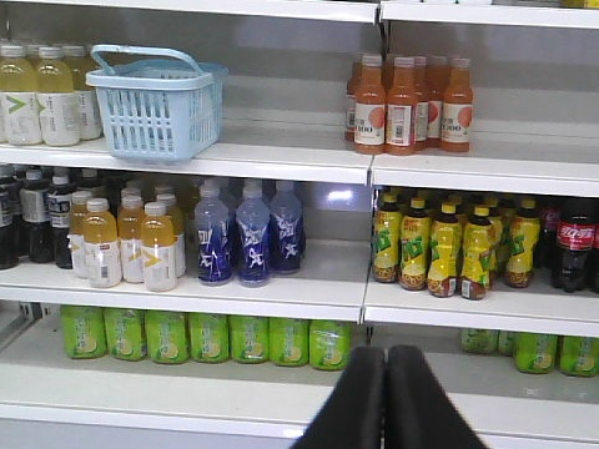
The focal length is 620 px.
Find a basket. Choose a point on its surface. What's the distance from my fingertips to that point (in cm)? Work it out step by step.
Where the fingertips would meet: pixel (385, 392), depth ~ 12.0 cm
Basket: pixel (159, 104), depth ~ 109.5 cm
Forward = object depth - fingertip depth = 109.5 - 12.0 = 97.5 cm
Right of the fingertips ~ -39.8 cm
Down from the fingertips ~ -26.7 cm
Distance = sqrt(forward**2 + right**2 + down**2) = sqrt(97.5**2 + (-39.8)**2 + (-26.7)**2) = 108.6 cm
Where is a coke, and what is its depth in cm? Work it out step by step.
Pixel: (578, 216)
Edges: (557, 241), (592, 247)
Size in the image = sqrt((592 - 557)**2 + (247 - 241)**2) = 36 px
Physical size ~ 7.4 cm
Depth = focal length * physical size / size in the image = 620 * 7.4 / 36 = 127.4 cm
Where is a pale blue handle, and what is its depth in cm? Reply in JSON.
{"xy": [97, 50], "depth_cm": 107.7}
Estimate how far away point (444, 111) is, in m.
1.33
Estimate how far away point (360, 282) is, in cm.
140.2
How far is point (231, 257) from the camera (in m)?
1.37
